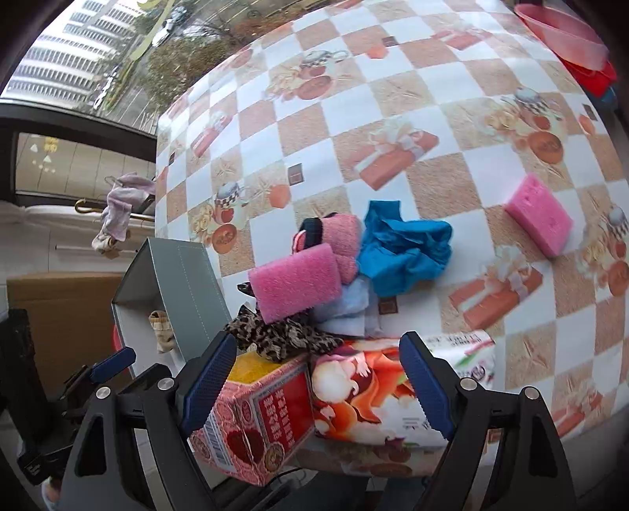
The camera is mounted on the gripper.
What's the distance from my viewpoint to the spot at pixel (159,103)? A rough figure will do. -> The spot at pixel (159,103) sits about 3.07 meters away.
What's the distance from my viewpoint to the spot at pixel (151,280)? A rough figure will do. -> The spot at pixel (151,280) sits about 0.34 meters away.
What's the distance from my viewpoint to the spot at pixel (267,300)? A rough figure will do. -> The spot at pixel (267,300) sits about 0.18 meters away.
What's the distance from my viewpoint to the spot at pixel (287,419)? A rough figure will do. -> The spot at pixel (287,419) sits about 0.16 meters away.
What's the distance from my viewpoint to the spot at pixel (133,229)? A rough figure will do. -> The spot at pixel (133,229) sits about 1.11 meters away.
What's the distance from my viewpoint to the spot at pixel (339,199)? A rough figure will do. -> The spot at pixel (339,199) sits about 0.25 meters away.
